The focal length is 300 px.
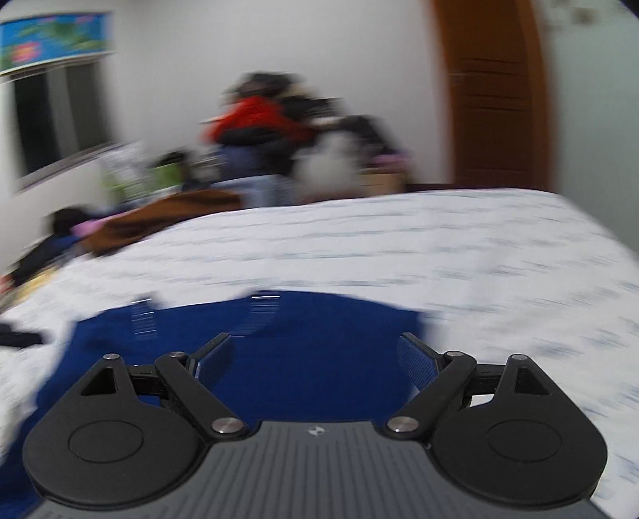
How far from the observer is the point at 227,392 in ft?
0.699

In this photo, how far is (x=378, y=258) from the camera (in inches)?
14.44

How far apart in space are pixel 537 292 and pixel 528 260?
6.6cm

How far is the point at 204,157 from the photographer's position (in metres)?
1.725

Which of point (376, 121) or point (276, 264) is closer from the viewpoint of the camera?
point (276, 264)

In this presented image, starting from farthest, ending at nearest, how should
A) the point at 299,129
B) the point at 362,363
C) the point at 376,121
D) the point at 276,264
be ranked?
the point at 376,121
the point at 299,129
the point at 276,264
the point at 362,363

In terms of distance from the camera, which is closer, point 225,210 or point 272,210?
point 272,210

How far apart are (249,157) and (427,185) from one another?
136.4 cm

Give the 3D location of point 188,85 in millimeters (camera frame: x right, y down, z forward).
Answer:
(-1142, -1623, 2094)

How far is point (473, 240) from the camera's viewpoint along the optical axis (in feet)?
1.162

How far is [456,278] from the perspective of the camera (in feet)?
0.966

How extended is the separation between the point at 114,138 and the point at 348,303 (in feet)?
8.932

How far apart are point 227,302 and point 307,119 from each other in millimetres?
1695

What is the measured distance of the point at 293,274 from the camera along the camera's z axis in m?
0.369

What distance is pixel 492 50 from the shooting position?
56.17 inches

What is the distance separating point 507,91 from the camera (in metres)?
1.552

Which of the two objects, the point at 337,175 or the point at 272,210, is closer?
the point at 272,210

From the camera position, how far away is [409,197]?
52.3cm

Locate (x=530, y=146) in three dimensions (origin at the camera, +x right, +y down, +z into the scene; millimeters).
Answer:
(1615, -930, 1691)

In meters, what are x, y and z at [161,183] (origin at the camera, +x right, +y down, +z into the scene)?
(-1.289, -0.713, 2.163)

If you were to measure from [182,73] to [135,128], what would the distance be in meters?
0.662

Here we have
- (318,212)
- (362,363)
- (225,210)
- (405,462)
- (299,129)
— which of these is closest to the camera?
(405,462)

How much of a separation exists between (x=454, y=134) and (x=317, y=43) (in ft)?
4.034
